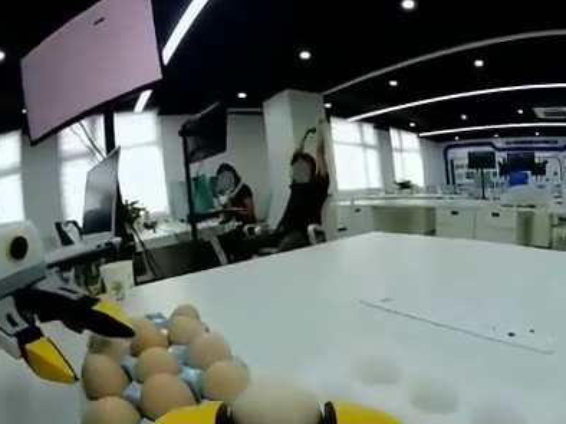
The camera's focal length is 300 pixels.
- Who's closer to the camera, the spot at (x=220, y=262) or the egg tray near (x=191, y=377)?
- the egg tray near (x=191, y=377)
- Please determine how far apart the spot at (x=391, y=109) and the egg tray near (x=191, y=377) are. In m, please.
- That's roughly 6.11m.
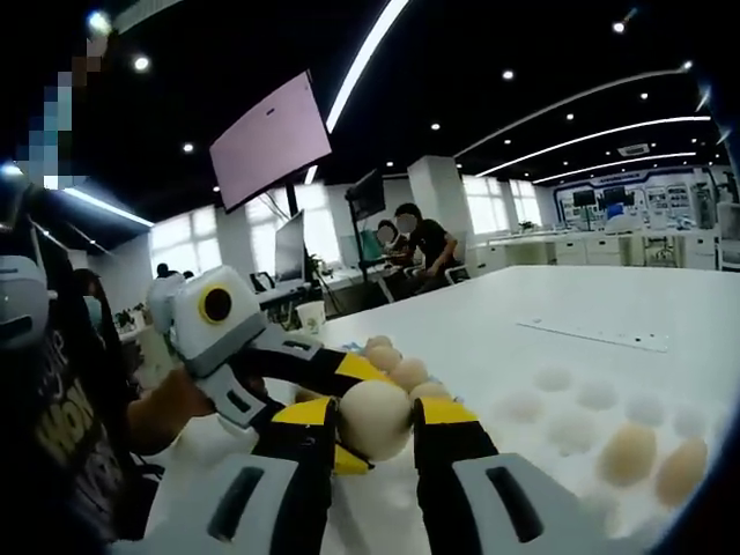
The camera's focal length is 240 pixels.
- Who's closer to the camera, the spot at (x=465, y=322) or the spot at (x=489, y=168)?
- the spot at (x=465, y=322)
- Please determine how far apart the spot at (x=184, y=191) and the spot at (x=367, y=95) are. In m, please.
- That's roughly 3.51m.
